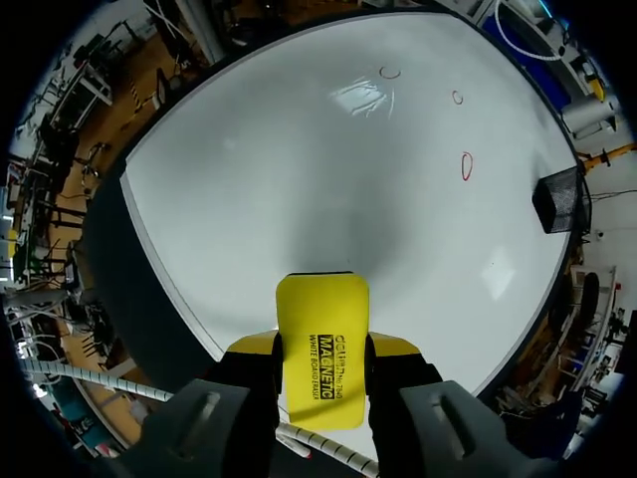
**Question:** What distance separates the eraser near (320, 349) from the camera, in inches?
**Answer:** 3.5

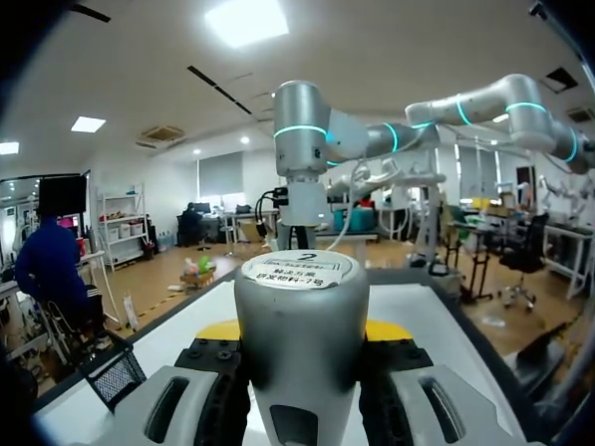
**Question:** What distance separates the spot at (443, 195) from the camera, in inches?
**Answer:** 150.7

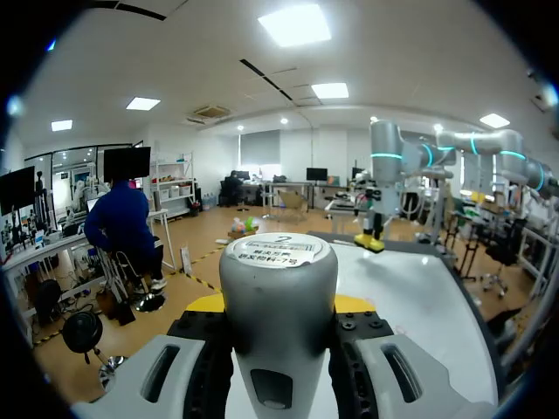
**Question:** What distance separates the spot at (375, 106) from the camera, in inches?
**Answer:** 120.3

